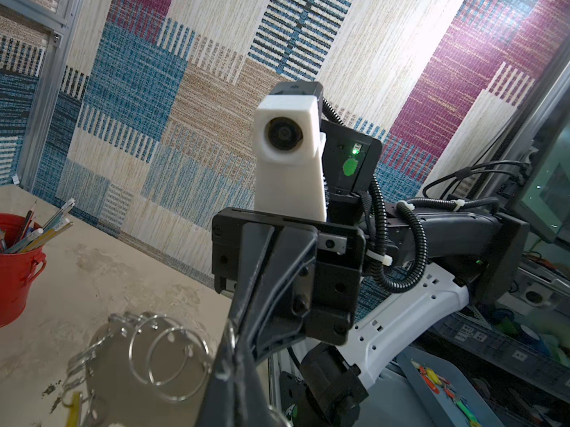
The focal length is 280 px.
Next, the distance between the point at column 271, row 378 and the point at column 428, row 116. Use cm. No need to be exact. ~62 cm
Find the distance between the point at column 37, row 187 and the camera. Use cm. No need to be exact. About 63 cm.
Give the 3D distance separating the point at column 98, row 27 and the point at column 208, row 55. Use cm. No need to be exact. About 27 cm.
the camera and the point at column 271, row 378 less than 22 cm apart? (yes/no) no
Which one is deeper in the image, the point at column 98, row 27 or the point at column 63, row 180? Farther: the point at column 63, row 180
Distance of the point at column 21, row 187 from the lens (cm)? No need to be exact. Roughly 60 cm from the viewpoint.
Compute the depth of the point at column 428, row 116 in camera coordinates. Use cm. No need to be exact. Estimated at 68 cm.
